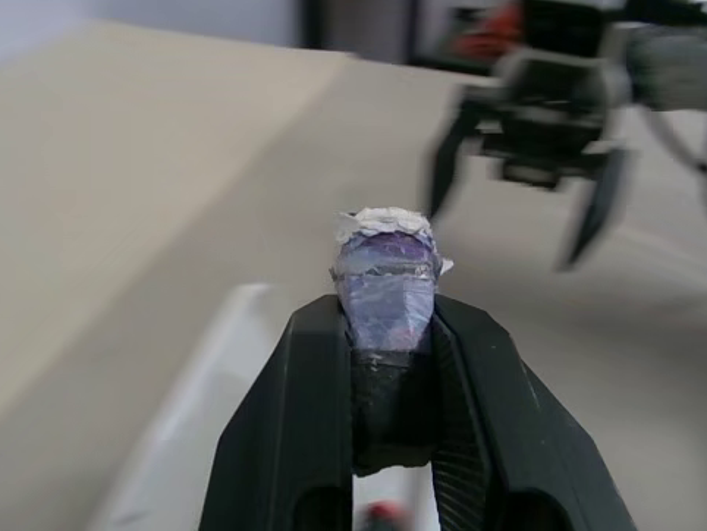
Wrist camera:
camera depth of the dark marker at (386, 298): 8.6 centimeters
depth order pixel (386, 370) vs pixel (509, 135) - farther: pixel (509, 135)
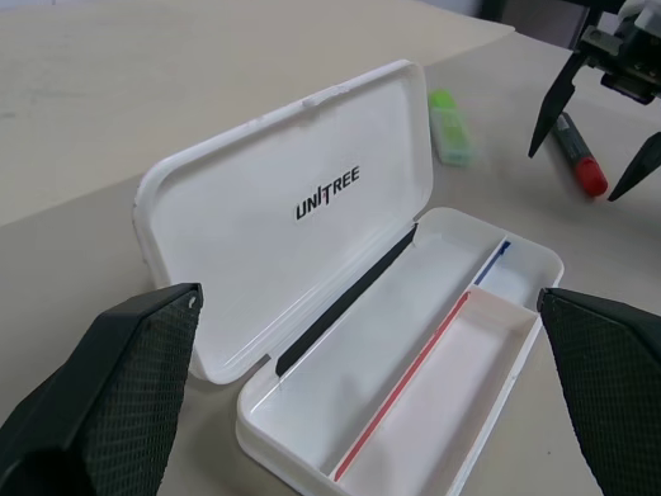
camera depth of pixel (379, 467): 16.0 centimeters
depth order pixel (294, 407) vs the red marker at (580, 163) - farther: the red marker at (580, 163)
